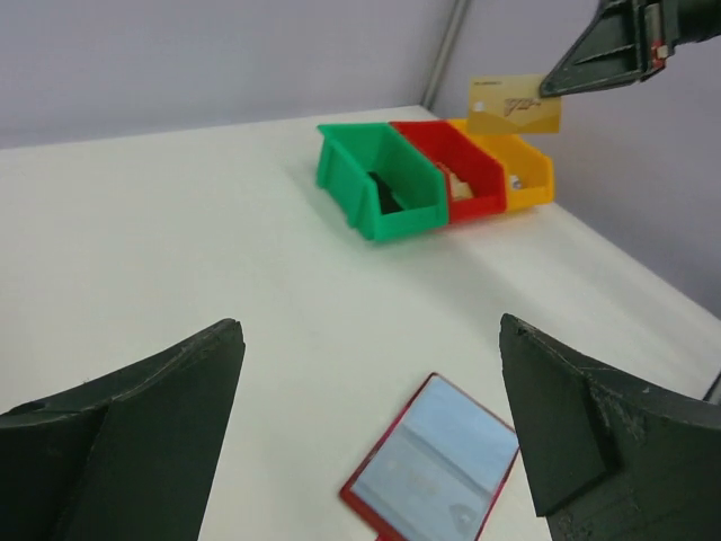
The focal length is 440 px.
Tell me how far into the scene the holder sits, measured from the camera. Tell me briefly. The holder is at a depth of 36 centimeters.
Before the grasp: does the tan card fit within a 8 centimeters grip aperture? (Y/N) Y
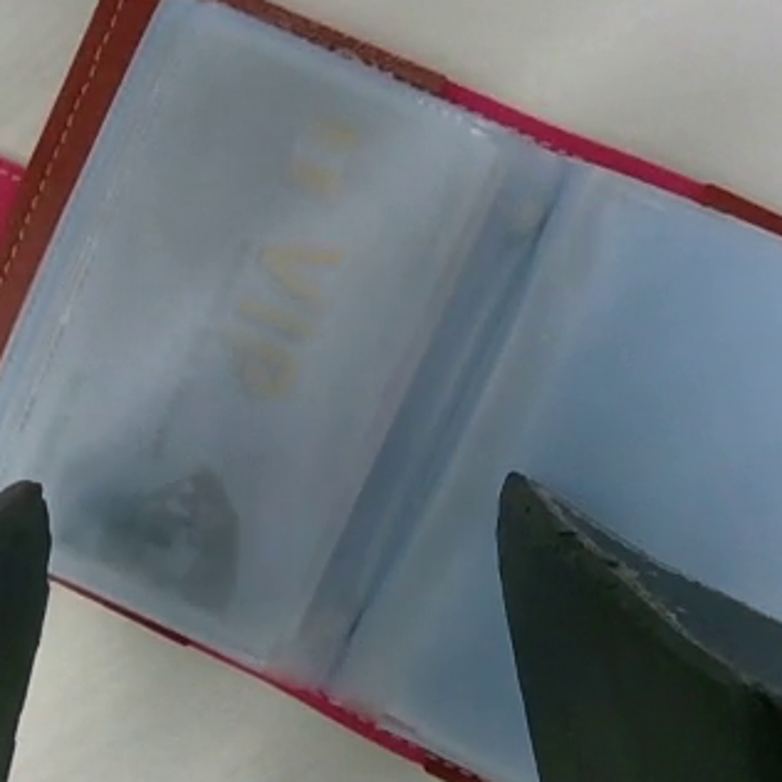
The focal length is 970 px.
Tell me how far into the scene the card holder sits, measured from the camera. Tell me briefly. The card holder is at a depth of 15 centimeters.
Before the grasp: does the credit card fit within a 11 centimeters grip aperture? (Y/N) Y
